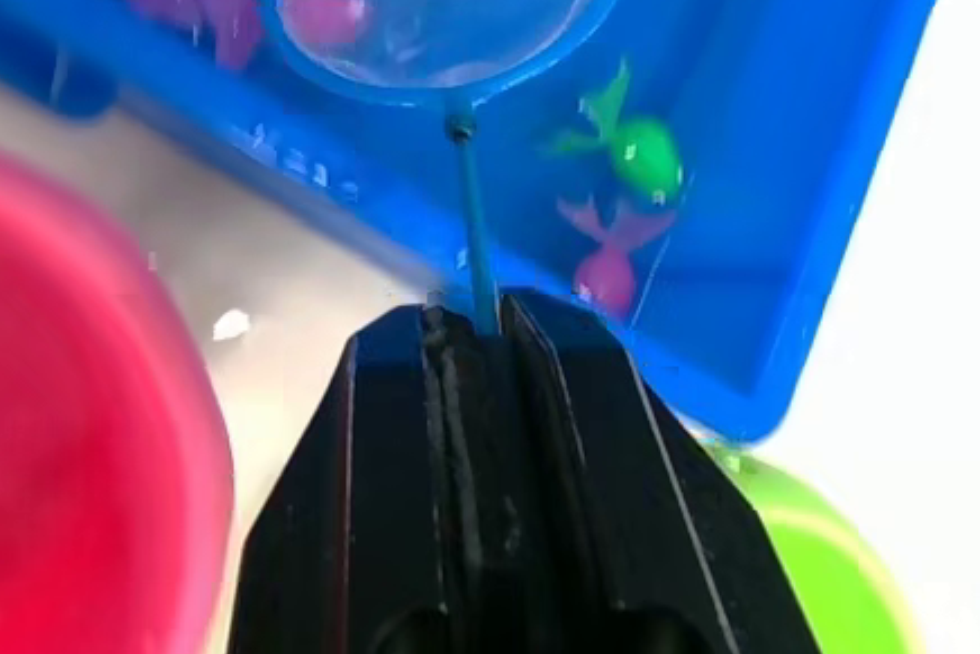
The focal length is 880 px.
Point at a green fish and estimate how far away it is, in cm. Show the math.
Pixel: (639, 144)
Opposite edges: (585, 105), (681, 179)
Size in pixels = sqrt((681 - 585)^2 + (179 - 105)^2) = 121 px
True size: about 3.3 cm
Distance = focal length * true size / size in pixels = 880 * 3.3 / 121 = 24.0 cm
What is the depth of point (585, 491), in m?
0.06
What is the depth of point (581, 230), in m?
0.24
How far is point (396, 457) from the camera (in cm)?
6.4
